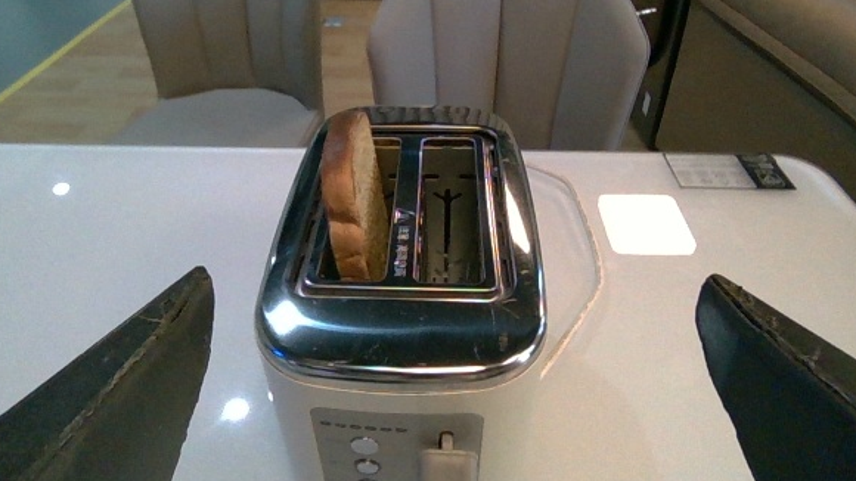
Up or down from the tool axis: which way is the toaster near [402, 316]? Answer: down
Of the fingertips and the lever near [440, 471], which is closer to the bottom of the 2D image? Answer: the lever near [440, 471]
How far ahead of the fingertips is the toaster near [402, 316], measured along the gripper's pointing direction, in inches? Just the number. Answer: 5
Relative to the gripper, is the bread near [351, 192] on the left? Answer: yes
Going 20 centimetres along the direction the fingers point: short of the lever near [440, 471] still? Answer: no
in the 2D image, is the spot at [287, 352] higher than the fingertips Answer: no
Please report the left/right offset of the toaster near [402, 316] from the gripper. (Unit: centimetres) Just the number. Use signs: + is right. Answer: -1
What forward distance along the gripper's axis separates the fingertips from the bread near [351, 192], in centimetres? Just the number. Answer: 20
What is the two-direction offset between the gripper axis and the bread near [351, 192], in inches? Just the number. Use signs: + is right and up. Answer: [-2, -4]
